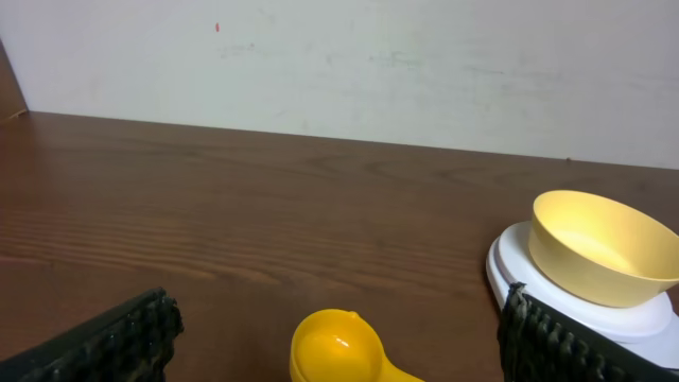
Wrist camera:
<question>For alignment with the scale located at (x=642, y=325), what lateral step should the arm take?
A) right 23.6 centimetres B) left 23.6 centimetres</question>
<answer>A) right 23.6 centimetres</answer>
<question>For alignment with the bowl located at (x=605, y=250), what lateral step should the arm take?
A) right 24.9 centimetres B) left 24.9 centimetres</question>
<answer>A) right 24.9 centimetres</answer>
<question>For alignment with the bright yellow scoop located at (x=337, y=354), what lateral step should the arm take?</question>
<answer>left 0.3 centimetres</answer>
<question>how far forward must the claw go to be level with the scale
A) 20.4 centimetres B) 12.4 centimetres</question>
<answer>B) 12.4 centimetres</answer>
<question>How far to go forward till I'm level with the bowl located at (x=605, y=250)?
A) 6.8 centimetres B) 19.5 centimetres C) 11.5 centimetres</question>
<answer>B) 19.5 centimetres</answer>
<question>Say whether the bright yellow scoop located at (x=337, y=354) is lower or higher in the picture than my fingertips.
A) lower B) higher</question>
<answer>A) lower</answer>
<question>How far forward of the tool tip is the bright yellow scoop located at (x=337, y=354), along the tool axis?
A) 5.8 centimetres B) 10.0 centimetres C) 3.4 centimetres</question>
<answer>B) 10.0 centimetres</answer>
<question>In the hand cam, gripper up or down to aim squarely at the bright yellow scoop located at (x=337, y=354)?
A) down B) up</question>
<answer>A) down</answer>
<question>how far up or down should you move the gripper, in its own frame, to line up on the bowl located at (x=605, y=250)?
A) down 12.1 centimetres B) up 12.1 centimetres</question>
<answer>A) down 12.1 centimetres</answer>
